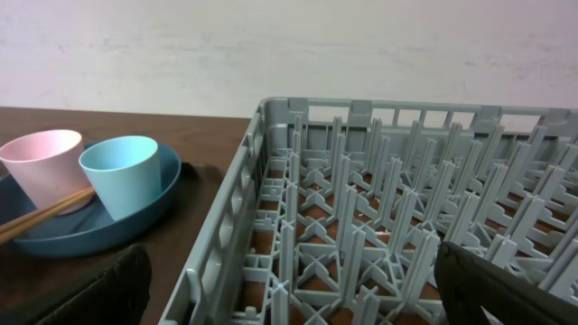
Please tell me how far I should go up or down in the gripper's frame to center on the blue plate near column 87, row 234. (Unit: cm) 10.2cm down
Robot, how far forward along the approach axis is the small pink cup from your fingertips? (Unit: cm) About 20.4cm
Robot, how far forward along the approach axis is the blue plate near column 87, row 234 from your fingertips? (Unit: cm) About 14.3cm
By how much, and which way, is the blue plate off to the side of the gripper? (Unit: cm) 18.5cm to the left
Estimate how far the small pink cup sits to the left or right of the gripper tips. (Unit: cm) 25.0cm to the left
